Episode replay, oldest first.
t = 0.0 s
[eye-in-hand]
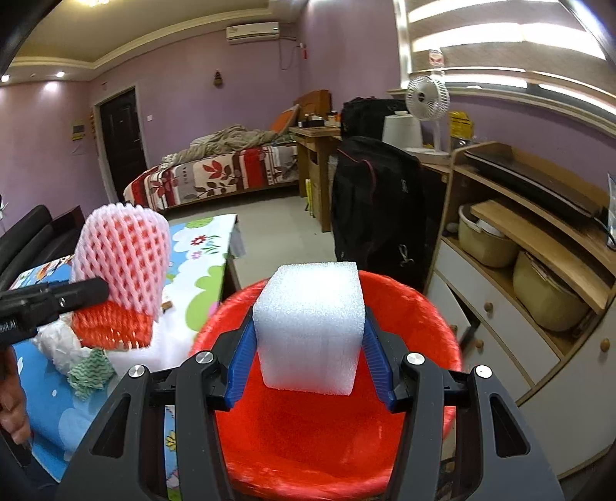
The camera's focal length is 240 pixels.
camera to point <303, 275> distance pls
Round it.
13 cm

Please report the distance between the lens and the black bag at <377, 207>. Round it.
65 cm

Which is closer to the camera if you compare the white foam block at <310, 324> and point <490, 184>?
The white foam block at <310, 324>

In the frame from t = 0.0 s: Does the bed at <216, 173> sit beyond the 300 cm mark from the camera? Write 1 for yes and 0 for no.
0

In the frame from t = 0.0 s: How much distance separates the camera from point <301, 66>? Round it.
264 cm

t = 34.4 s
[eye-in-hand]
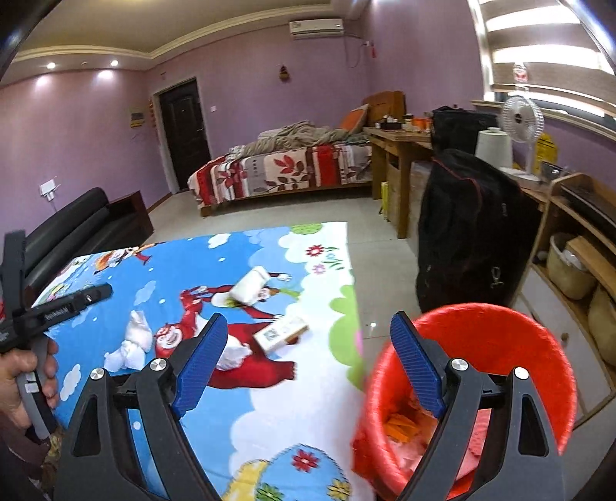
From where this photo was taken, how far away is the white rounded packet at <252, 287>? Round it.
37 cm

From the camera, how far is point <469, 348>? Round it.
26 cm

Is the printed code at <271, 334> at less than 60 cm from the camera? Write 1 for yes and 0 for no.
1

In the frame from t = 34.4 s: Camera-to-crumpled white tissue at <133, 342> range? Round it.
26 cm

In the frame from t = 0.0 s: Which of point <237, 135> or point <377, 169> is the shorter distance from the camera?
Point <377, 169>

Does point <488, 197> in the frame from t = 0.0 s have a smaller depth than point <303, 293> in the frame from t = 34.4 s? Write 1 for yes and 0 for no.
0

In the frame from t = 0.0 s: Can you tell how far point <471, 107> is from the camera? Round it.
60 cm

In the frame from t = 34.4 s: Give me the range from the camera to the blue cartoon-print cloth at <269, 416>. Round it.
21 cm

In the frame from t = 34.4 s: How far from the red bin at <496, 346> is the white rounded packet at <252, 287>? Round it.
39 cm

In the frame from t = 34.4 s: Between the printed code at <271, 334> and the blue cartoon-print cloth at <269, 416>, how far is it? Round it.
11 cm

